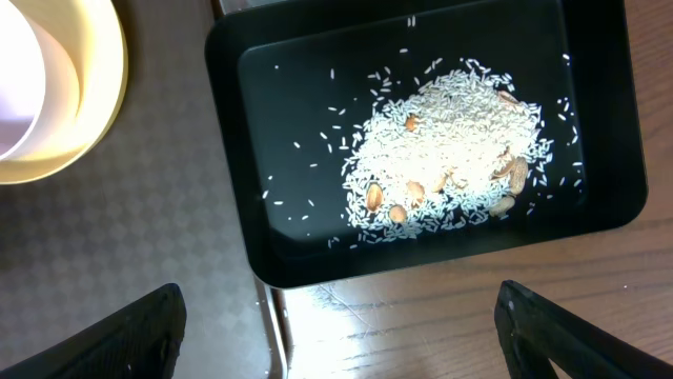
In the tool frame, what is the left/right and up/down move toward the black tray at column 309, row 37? Left 0.019 m, then up 0.068 m
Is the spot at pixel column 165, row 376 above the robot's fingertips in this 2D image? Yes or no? No
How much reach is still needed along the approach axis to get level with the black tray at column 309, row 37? ~0.209 m
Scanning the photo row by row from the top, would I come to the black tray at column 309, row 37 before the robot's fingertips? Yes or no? Yes
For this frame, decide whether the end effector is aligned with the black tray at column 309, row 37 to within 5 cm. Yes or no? No
